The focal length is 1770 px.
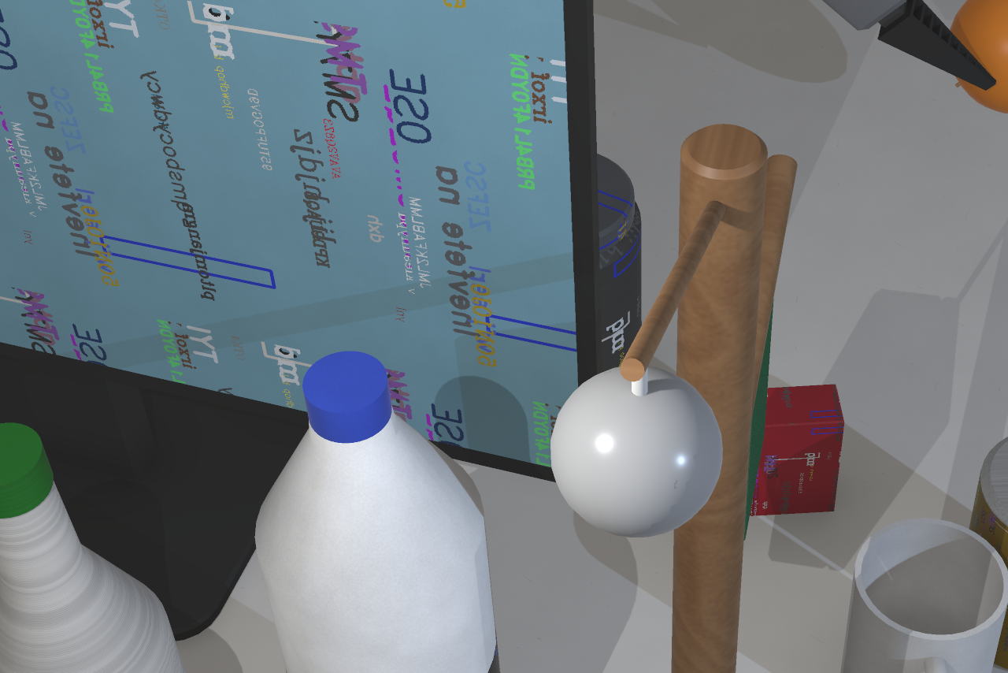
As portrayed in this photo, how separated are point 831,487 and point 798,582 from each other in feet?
0.182

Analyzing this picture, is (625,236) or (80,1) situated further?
(625,236)

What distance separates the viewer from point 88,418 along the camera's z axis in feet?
3.181

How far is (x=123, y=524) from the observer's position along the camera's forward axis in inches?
38.36

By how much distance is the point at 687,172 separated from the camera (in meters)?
0.495

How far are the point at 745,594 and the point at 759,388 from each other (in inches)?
8.81

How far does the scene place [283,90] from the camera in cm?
73.4

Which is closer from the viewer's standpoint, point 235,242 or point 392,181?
point 392,181

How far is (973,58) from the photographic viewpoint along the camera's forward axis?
1024 mm

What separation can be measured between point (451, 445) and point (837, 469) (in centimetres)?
21.8

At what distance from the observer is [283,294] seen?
2.707 feet

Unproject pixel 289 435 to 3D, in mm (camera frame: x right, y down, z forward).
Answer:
(-123, 57, 1015)

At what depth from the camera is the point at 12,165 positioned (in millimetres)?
826

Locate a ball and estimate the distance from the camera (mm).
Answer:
(636, 453), 390 mm

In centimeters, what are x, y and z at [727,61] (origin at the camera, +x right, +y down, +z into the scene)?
(15.9, -19.6, 126.0)

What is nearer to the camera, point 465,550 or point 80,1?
point 465,550

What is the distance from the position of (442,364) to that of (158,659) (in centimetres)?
20.2

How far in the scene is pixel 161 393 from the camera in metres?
1.044
